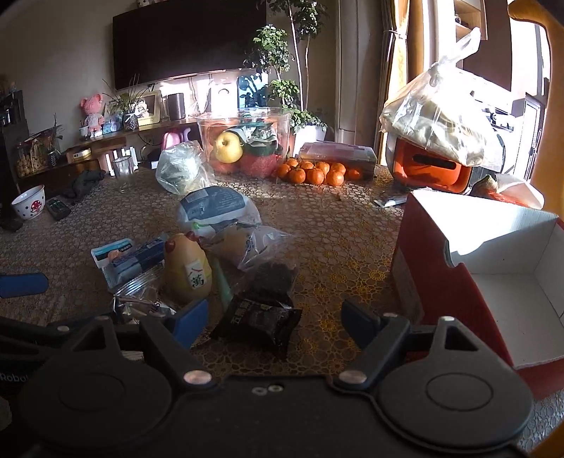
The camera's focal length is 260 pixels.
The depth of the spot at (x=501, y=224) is 244 mm.
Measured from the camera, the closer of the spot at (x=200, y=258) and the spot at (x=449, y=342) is the spot at (x=449, y=342).
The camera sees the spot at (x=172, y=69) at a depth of 1505 mm.
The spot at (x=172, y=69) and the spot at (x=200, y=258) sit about 1914 mm from each other.
